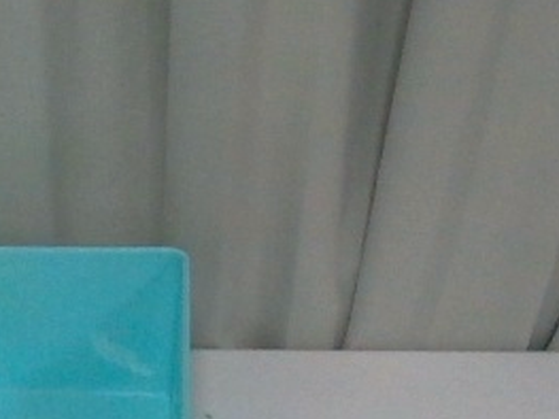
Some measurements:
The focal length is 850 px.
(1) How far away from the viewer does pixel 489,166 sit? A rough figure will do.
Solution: approx. 54 centimeters
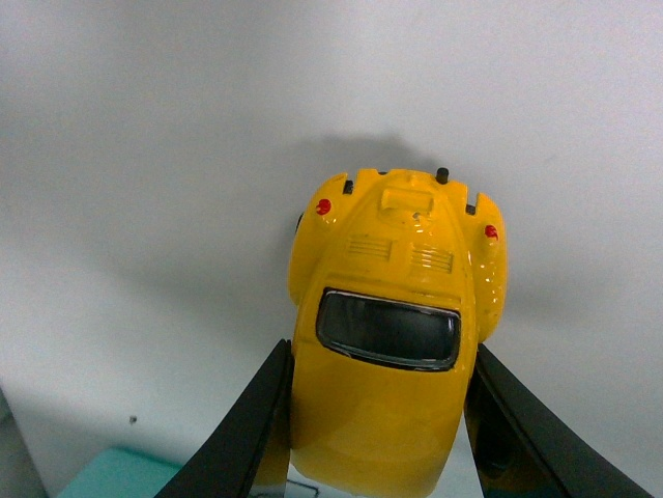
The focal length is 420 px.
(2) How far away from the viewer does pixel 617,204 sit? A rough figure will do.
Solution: approx. 10 centimeters
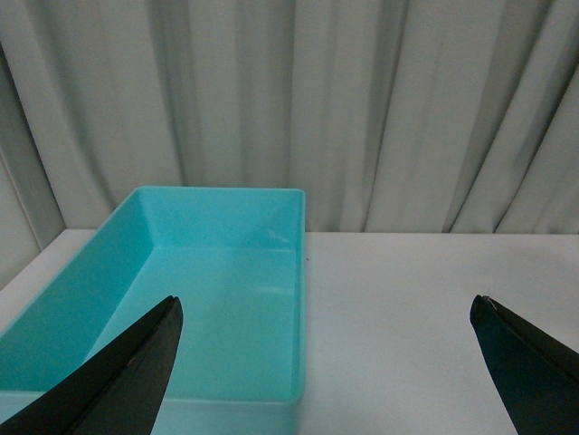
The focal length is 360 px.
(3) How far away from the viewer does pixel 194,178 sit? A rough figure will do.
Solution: approx. 56 centimeters
